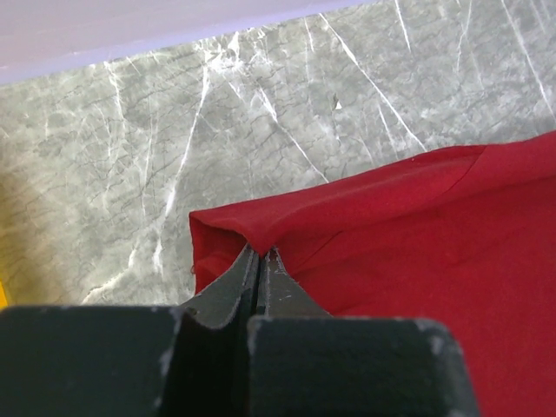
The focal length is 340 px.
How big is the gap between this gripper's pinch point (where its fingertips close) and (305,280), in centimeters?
9.5

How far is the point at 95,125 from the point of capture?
237 mm

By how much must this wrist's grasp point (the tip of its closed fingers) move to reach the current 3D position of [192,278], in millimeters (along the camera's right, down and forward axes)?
(-50, 27, 74)

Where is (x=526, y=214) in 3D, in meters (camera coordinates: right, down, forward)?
(0.231, 0.003, 0.310)

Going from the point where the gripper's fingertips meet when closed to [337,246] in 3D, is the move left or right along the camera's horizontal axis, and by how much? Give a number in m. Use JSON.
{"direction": "right", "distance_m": 0.049}

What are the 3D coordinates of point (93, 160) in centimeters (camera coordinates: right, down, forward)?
(-12.5, -3.4, 23.0)

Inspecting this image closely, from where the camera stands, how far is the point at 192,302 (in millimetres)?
83

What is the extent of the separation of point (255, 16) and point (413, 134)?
17.3 centimetres

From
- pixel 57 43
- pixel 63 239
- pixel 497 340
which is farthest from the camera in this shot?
pixel 497 340

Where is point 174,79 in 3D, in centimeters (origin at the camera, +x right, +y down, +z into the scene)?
(-7.9, -10.1, 26.0)

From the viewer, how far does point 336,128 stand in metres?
0.28

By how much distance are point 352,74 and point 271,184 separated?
13.3cm

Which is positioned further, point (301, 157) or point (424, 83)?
point (424, 83)

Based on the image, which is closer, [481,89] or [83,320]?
[83,320]

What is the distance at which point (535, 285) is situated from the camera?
0.29m

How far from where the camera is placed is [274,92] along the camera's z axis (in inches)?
10.93

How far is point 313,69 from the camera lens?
29.3 centimetres

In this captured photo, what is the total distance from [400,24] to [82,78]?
29.2 centimetres

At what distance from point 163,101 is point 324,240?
157 mm

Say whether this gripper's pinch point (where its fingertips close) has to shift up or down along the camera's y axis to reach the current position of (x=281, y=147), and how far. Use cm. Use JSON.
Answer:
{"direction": "up", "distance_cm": 6.7}

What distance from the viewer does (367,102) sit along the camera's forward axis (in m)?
0.30

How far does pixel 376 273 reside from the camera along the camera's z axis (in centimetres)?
25.2

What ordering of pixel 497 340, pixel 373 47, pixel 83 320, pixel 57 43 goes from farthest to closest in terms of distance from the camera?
1. pixel 373 47
2. pixel 497 340
3. pixel 57 43
4. pixel 83 320

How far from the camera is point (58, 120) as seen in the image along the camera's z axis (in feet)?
0.76

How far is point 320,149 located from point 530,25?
318mm

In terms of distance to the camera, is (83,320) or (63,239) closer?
(83,320)

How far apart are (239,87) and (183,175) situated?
0.09 metres
